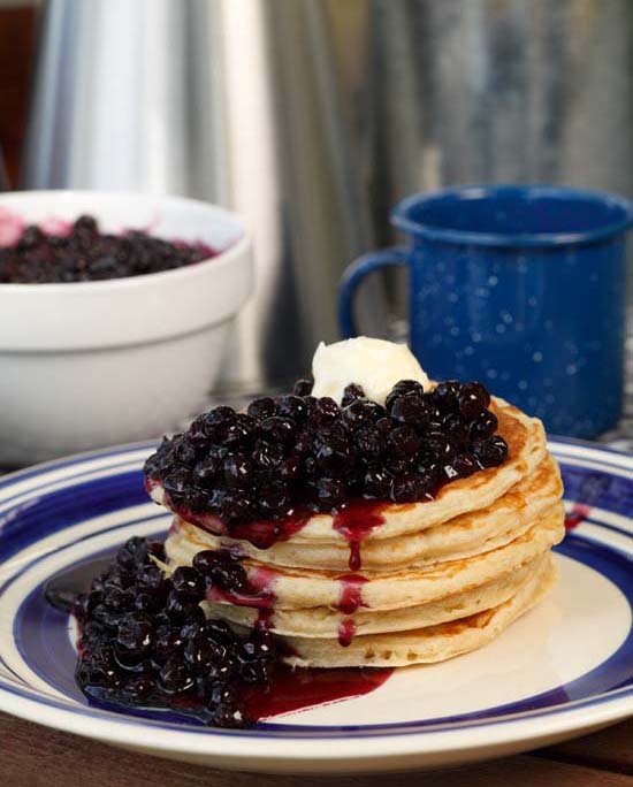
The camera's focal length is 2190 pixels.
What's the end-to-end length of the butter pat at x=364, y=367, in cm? ~2.9cm
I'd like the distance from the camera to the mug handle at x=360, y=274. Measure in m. ~0.775m
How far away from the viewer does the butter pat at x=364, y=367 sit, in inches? ~23.0in
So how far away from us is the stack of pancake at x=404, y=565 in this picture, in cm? ~56.5cm
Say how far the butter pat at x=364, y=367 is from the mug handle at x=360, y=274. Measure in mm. ~195mm
